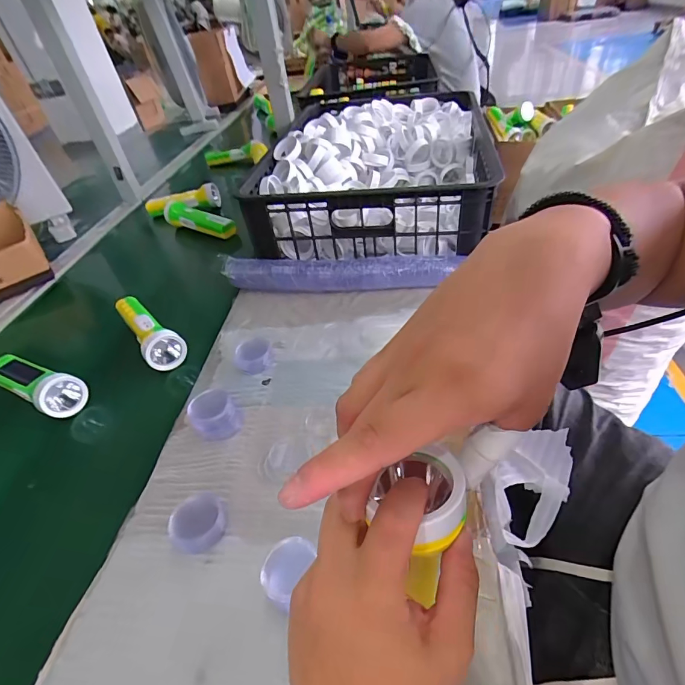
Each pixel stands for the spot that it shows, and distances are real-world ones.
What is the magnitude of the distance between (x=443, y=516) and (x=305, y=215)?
0.54 m

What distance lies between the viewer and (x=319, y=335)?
21.73 inches

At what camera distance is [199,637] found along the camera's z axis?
287 mm

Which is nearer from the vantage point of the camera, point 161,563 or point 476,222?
point 161,563

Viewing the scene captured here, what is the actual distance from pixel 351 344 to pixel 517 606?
33.8cm

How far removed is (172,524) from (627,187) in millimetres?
446

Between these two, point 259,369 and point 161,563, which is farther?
point 259,369

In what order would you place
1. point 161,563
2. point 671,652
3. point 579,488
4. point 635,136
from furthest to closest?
point 635,136, point 579,488, point 161,563, point 671,652

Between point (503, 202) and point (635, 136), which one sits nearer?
point (635, 136)

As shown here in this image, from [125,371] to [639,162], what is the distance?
117.5cm

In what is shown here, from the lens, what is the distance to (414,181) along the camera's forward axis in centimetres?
80.9

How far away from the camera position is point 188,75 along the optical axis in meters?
1.49

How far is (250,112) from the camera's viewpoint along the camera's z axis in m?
1.84

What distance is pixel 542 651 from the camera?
0.34 metres

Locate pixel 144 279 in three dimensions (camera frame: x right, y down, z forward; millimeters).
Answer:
(-576, -175, 1213)

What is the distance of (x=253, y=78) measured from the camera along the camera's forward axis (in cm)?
209.7

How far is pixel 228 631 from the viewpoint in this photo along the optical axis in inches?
11.25

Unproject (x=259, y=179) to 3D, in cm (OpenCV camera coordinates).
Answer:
(-13.8, -27.1, 70.7)

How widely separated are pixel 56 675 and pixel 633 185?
54.8cm

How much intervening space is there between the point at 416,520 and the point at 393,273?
467 millimetres

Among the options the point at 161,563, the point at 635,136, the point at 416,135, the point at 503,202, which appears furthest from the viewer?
the point at 503,202

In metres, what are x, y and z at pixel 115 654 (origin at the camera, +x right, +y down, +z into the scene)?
(-0.171, 0.236, 0.286)

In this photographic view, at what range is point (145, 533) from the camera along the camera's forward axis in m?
0.36
